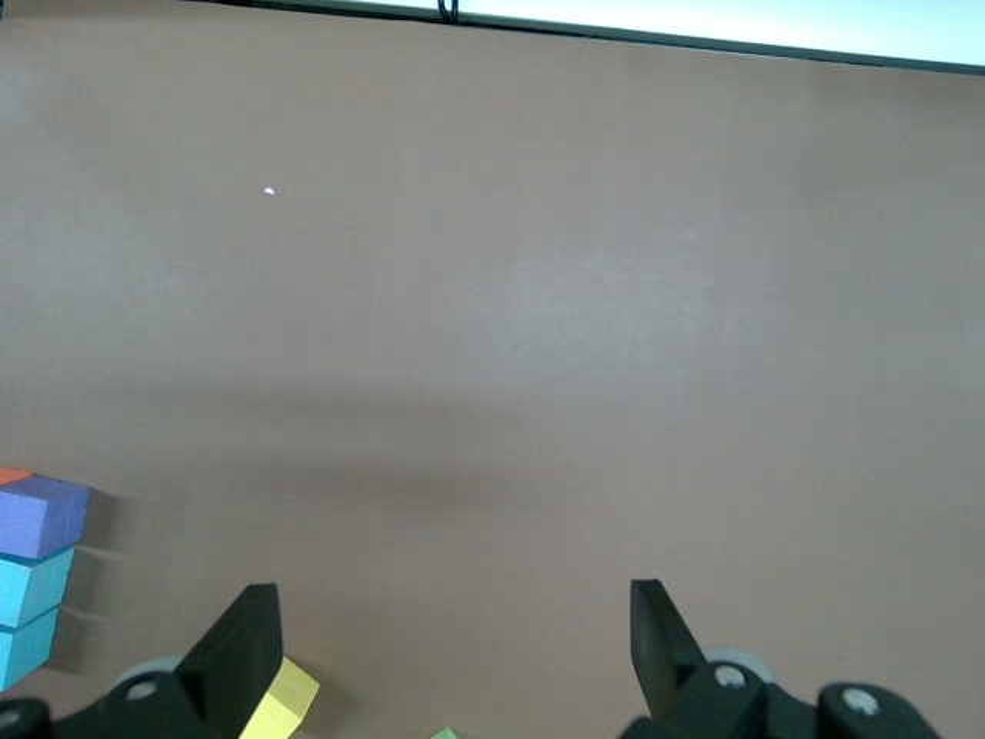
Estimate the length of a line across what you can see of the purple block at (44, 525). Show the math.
True size ~ 8.0 cm
Opposite edges: (44, 478), (44, 556)
Size in the image = 556 - 478 = 78 px
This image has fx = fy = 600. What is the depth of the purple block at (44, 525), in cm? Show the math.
Depth = focal length * true size / size in the image = 600 * 8.0 / 78 = 61.5 cm
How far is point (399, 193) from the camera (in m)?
0.609
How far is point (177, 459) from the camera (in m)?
0.623
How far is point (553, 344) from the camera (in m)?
0.613
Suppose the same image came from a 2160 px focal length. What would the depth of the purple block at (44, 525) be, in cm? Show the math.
Depth = focal length * true size / size in the image = 2160 * 8.0 / 78 = 221.5 cm
